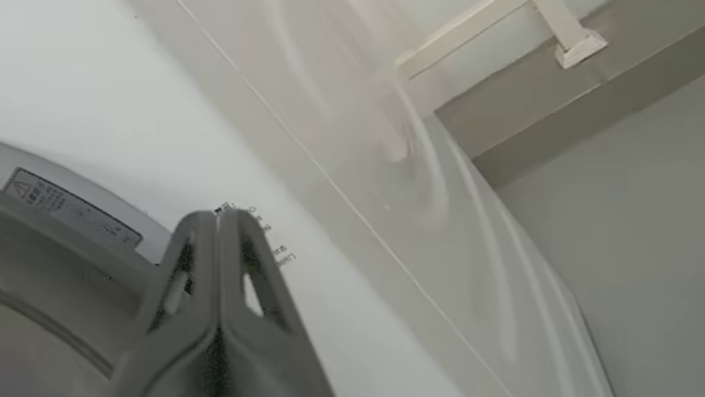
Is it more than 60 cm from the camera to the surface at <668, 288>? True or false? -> True
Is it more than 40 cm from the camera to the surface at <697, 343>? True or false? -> True
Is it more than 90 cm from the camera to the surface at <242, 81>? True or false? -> False
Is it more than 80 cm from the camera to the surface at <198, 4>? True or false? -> False
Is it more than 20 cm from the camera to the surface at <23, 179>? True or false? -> True
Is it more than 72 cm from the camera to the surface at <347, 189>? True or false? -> False
